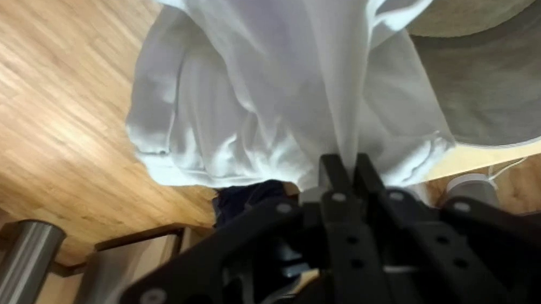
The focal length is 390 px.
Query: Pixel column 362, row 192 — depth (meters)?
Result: About 0.150 m from the camera.
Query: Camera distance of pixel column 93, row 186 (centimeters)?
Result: Around 219.2 cm.
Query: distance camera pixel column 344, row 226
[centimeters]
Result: It's about 10.5 cm away.
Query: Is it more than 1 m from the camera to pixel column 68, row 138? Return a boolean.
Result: true
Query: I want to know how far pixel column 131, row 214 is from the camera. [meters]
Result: It's 2.466 m away.
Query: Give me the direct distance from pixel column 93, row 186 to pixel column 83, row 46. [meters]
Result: Approximately 0.961 m.
